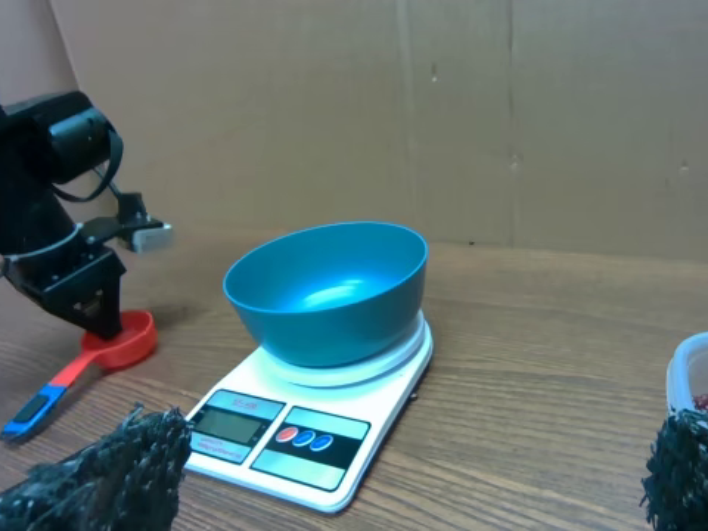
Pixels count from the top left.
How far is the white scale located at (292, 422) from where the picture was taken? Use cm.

34.7 cm

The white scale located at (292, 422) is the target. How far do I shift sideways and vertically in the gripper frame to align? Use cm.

9.7 cm to the left and 17.8 cm down

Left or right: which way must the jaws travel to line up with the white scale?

Left

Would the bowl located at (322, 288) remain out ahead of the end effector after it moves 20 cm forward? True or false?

True

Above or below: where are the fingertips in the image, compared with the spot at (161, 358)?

Below

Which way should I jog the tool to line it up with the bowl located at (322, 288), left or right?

Left

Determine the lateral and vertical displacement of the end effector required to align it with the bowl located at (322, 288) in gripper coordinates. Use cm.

10.3 cm to the left and 14.7 cm down

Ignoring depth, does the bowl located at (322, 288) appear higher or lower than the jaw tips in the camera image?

Higher

